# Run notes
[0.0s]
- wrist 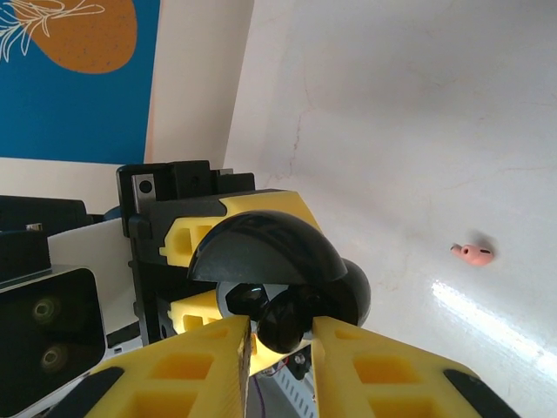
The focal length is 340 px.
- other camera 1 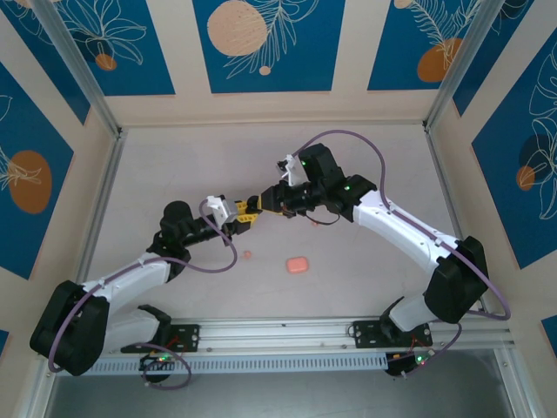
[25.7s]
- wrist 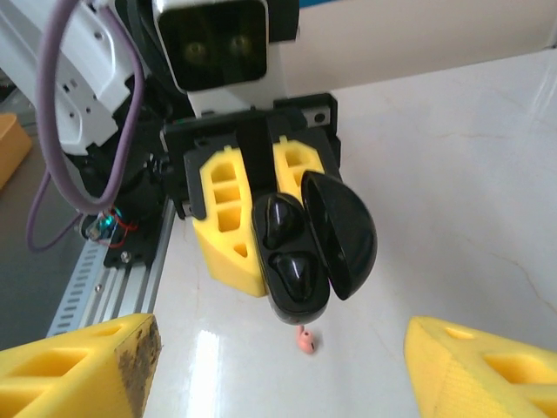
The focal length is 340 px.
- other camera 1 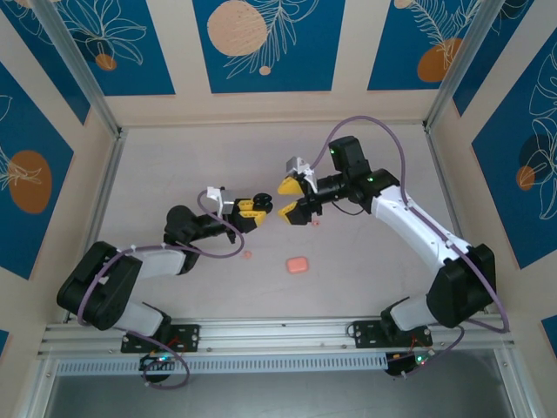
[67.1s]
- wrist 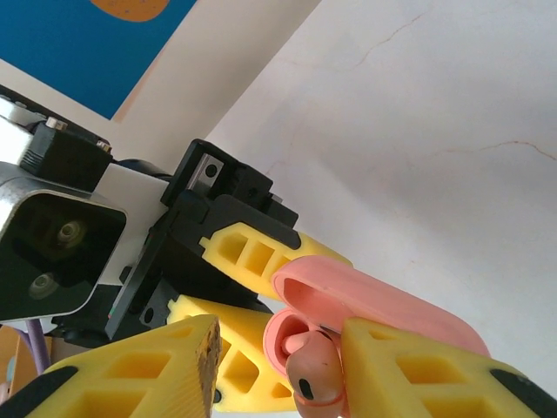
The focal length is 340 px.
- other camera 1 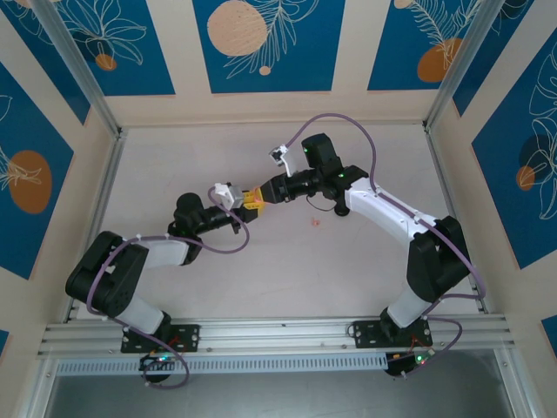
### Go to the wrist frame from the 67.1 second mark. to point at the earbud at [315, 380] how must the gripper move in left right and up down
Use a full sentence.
To face the earbud at [315, 380] head-on, the hand should translate 8 millimetres to the right and 4 millimetres down.

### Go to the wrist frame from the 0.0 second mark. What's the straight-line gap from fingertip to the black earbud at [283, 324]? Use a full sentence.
The Euclidean distance from the gripper fingertips to the black earbud at [283, 324] is 5 millimetres.

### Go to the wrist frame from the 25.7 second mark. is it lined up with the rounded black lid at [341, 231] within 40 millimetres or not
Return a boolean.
true

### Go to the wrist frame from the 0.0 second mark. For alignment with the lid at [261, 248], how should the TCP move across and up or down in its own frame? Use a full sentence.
The in-plane displacement between the gripper axis and the lid at [261, 248] amounts to 5 millimetres to the left and 25 millimetres up.

